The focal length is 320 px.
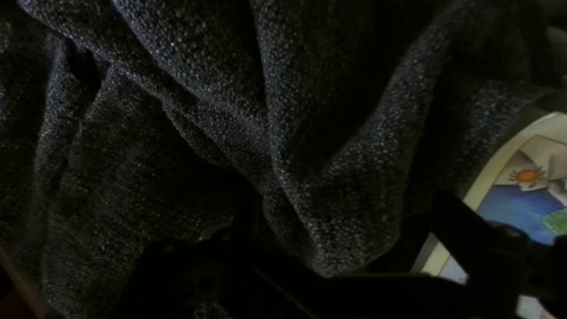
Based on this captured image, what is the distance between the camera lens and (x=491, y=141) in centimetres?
16.9

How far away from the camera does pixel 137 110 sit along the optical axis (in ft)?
0.780

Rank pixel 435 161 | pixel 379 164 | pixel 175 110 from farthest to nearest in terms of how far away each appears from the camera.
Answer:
pixel 175 110 > pixel 435 161 > pixel 379 164

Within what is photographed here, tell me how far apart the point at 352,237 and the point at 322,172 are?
3.6cm

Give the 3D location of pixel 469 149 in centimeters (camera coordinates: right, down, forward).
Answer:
(9.9, -0.6, 17.5)

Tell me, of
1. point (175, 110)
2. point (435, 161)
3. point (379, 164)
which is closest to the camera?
point (379, 164)

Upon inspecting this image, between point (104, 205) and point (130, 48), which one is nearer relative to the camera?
point (130, 48)

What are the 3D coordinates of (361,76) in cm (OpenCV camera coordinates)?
(4.5, -5.0, 19.3)

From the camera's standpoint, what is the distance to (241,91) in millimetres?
185

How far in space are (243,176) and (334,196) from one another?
10.3 cm

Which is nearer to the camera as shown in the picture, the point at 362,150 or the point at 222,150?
the point at 362,150

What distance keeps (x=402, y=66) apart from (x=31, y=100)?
26.5cm

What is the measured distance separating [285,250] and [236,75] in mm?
122

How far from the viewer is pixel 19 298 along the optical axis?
376 mm

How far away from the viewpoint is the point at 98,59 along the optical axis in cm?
22.2

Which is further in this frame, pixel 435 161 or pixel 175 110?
pixel 175 110

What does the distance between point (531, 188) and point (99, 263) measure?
0.271 meters

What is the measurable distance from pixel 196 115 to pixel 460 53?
0.168 meters

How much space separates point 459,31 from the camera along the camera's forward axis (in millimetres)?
171

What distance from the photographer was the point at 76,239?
9.15 inches

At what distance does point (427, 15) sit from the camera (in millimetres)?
202

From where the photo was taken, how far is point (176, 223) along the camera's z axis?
9.01 inches

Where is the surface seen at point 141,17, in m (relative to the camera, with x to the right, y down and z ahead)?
(-0.071, -0.071, 0.159)
